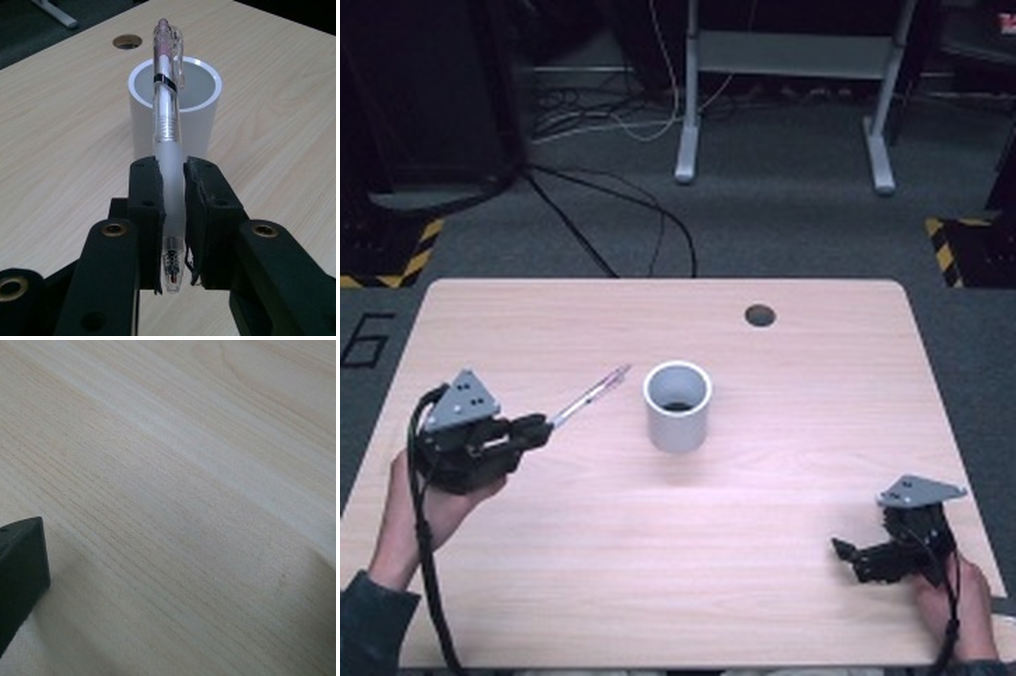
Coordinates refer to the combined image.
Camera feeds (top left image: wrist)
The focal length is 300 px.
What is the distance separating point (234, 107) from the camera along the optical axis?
0.408 meters

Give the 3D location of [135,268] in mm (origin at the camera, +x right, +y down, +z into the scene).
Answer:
(-7, 20, 60)

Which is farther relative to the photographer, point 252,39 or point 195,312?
point 252,39

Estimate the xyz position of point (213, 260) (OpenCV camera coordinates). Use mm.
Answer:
(12, 25, 82)

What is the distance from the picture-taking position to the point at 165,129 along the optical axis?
0.388ft

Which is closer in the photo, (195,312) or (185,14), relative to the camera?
(195,312)

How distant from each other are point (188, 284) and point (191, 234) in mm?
186

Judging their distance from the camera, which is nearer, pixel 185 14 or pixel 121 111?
pixel 121 111

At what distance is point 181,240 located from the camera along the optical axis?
0.311 ft

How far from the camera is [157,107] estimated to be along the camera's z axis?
0.129 m

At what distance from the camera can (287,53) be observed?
49.3 centimetres

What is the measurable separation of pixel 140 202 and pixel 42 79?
416 mm

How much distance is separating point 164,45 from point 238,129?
0.237 m

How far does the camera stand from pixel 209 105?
26.3 cm

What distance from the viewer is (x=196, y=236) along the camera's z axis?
0.086 meters

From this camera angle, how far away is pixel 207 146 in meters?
0.328

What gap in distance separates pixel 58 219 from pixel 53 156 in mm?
84
